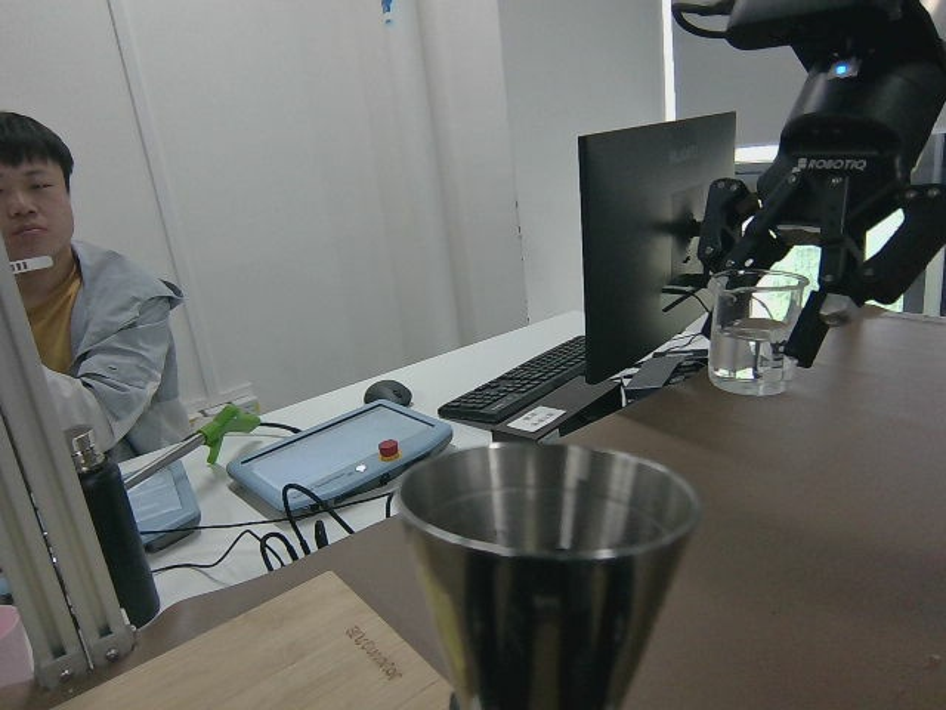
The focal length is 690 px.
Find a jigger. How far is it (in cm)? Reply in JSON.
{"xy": [563, 562], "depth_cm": 14.6}
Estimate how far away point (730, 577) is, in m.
0.55
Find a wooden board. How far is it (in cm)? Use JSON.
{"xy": [314, 647], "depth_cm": 51.1}
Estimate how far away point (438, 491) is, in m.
0.22
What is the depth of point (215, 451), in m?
1.12
